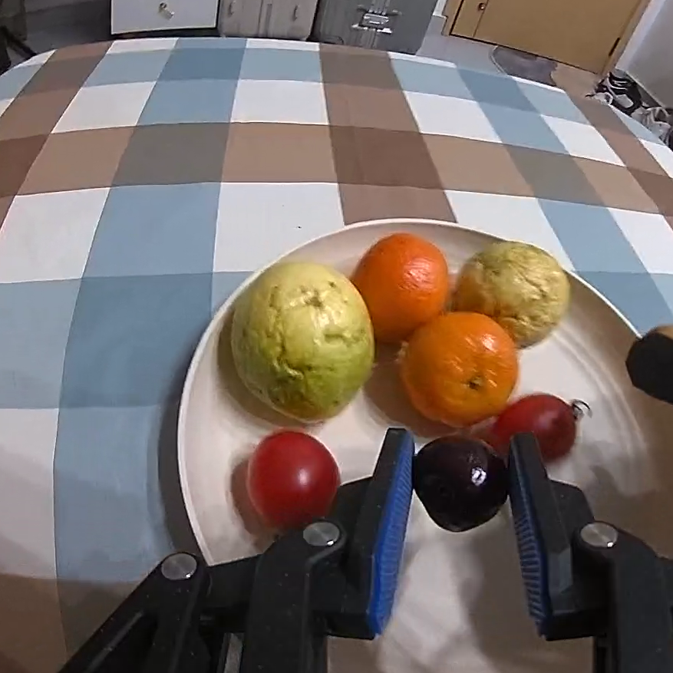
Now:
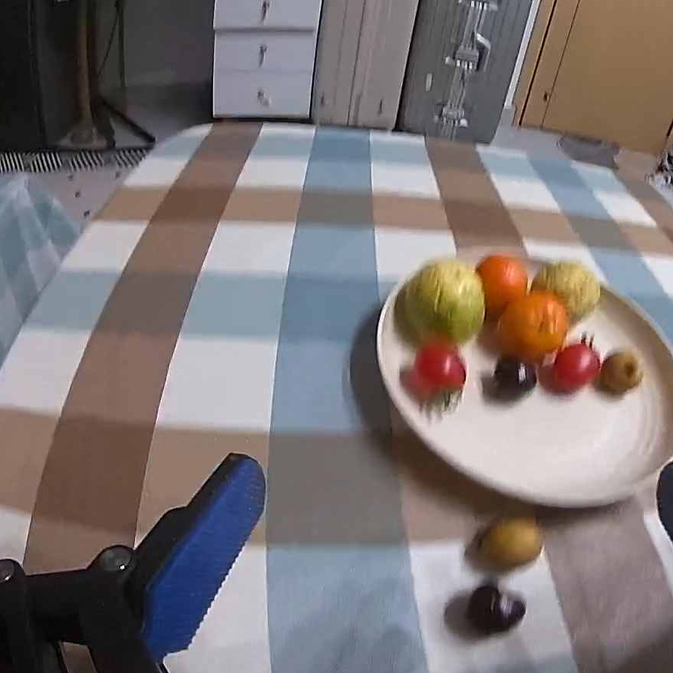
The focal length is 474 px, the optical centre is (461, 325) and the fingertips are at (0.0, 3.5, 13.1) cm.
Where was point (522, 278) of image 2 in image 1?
[442, 278]
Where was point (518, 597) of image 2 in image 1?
out of view
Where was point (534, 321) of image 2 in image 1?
[461, 370]
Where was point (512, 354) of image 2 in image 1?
[422, 421]
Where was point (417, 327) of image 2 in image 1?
[252, 390]
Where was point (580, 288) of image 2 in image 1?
[541, 295]
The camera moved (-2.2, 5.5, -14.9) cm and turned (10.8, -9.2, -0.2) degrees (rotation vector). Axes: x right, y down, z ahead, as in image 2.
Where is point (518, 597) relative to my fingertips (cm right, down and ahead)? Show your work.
Same point in image 1: out of view, so can't triangulate
Depth ≈ 20.1 cm
Right of the camera ≈ 2.7 cm
Down from the camera ≈ 13.2 cm
Offset = (right, down, depth) − fingertips = (2.7, 13.2, 20.1) − (0.0, 3.5, 13.1) = (2.7, 9.7, 7.0) cm
Between the fingers? no
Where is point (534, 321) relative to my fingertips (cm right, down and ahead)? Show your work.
Same point in image 1: (461, 370)
Lens distortion: small
Without the rotation = (461, 370) rotated by (-10.8, 9.2, 0.2) degrees = (539, 464)
Shift in y = 464 − 321 = 143 px
Pixels from centre = 464 − 325 = 139 px
Depth = (focal length × move down − pixels from centre × move ahead) ÷ shift = (474 × 5.5 − 139 × (-14.9)) ÷ 143 = (2607 − (-2071.1)) ÷ 143 = 4678.1 ÷ 143 = 32.7 cm
Right of the camera = (x − centre x) × depth ÷ focal length = (534 − 461) × 32.7 ÷ 474 = 5.0 cm
Down from the camera = (y − centre y) × depth ÷ focal length = (321 − 325) × 32.7 ÷ 474 = -0.3 cm
Offset = (right, down, depth) − fingertips = (5.0, -0.3, 32.7) − (0.0, 3.5, 13.1) = (5.0, -3.8, 19.6) cm
Between the fingers? no
